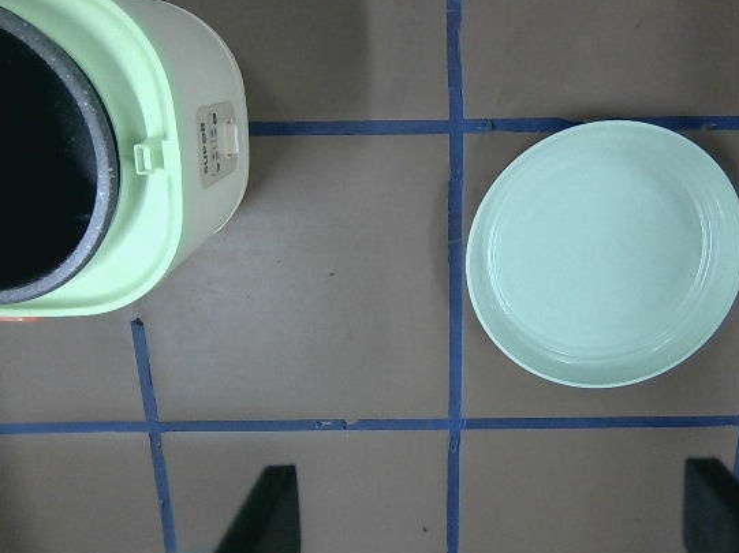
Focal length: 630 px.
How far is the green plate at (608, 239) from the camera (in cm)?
44.8
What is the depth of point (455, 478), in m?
0.53
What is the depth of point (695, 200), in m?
0.45
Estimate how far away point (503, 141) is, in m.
0.45
